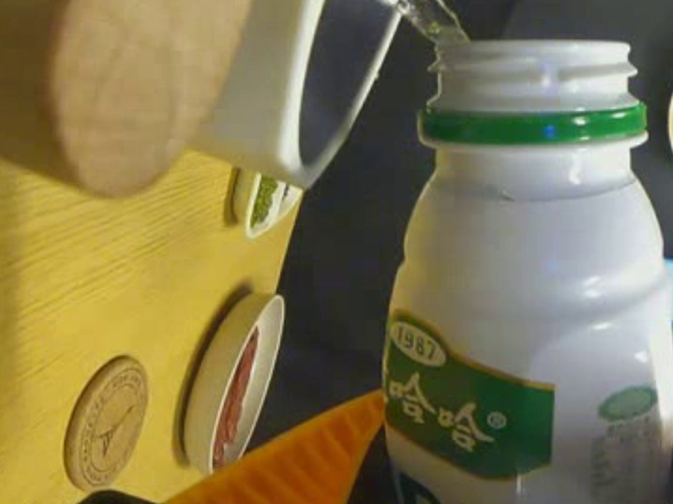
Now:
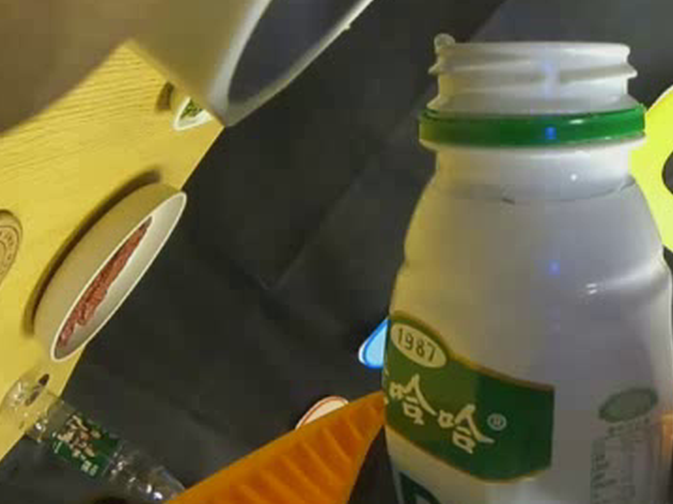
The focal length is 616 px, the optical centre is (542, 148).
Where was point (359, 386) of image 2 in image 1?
hidden
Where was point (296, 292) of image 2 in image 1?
hidden
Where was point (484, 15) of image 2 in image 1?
[496, 32]
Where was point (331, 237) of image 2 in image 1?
hidden
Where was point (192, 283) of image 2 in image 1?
[323, 368]
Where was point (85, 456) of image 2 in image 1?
out of view
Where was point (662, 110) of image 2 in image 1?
out of view
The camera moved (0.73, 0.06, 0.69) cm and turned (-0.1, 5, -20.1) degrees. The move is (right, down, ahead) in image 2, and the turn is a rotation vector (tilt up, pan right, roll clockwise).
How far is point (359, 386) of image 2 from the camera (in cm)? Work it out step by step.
In image 1: hidden, so can't triangulate
Depth: about 87.2 cm
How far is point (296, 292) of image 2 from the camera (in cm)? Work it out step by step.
In image 1: hidden, so can't triangulate
Depth: about 81.6 cm
